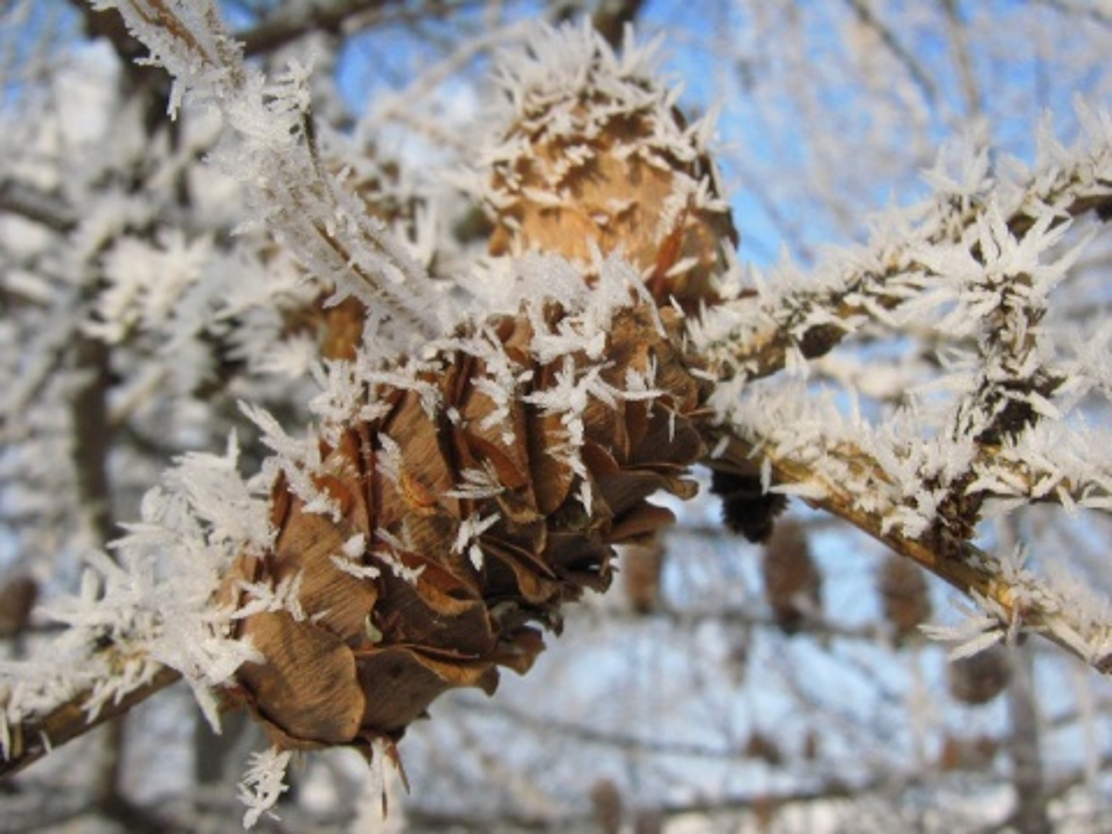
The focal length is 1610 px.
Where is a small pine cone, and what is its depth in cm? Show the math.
Pixel: (462, 517)
Opposite edges: (249, 703), (675, 327)
Span in the image = √((675 − 249)² + (703 − 327)²) = 568 px
Real span ≈ 3.2 cm
Distance from the camera = focal length × real span / span in the image = 1610 × 3.2 / 568 = 9.1 cm
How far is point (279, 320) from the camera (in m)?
0.12
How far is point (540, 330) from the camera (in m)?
0.09
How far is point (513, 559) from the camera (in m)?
0.09
